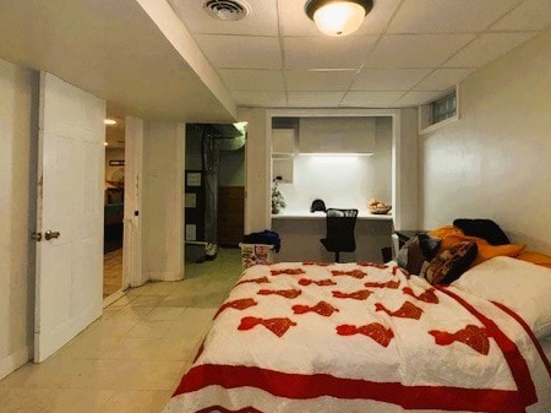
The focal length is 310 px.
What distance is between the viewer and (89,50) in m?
2.02

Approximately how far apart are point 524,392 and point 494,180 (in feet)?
5.91

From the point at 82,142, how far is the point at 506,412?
11.6 ft

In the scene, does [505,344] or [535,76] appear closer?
[505,344]

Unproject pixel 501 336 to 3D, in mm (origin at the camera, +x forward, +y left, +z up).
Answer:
(1513, -1089, -614)

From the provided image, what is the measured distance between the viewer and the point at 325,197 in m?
5.46

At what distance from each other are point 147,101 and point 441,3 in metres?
2.79

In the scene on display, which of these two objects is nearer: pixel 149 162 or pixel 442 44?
pixel 442 44

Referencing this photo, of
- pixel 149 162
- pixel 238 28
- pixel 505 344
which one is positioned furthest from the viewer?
pixel 149 162

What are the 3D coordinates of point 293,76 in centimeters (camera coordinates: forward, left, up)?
(308, -19, 135)

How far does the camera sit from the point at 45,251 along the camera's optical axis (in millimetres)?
2566

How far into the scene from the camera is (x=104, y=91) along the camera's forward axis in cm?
291

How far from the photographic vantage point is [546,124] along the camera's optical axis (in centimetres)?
204

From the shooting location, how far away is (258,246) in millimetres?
4112

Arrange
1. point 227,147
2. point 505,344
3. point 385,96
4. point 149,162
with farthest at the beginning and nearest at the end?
point 227,147 > point 149,162 > point 385,96 > point 505,344

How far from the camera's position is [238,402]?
1480mm

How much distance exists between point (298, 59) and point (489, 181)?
6.70 feet

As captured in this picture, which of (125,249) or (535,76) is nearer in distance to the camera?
(535,76)

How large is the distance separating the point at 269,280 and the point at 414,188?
2923mm

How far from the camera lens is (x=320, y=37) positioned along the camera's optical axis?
2202 millimetres

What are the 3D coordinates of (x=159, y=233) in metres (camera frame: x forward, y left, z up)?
(4.49, 1.62, -0.35)

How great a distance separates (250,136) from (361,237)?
96.6 inches

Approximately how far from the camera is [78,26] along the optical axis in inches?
66.6
